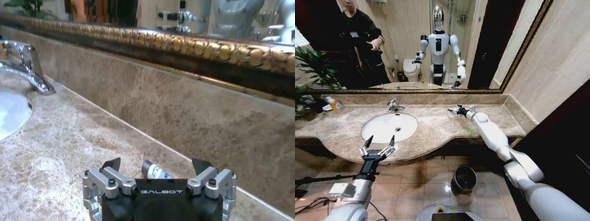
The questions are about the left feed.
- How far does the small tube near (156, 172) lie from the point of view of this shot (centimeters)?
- The small tube near (156, 172) sits 24.8 centimeters from the camera.
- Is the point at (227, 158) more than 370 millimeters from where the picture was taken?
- No.
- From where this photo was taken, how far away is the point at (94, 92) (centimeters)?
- Seen from the camera, the point at (94, 92) lies at a depth of 46.3 centimeters.
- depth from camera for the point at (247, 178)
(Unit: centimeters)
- From where the picture was taken, the point at (247, 178) is about 23.3 centimeters away.
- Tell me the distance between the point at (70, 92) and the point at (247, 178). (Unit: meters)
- A straight line from the point at (70, 92) to the point at (247, 178) would be 0.557 meters long.
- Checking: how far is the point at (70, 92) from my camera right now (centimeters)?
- The distance from the camera to the point at (70, 92) is 54.8 centimeters.
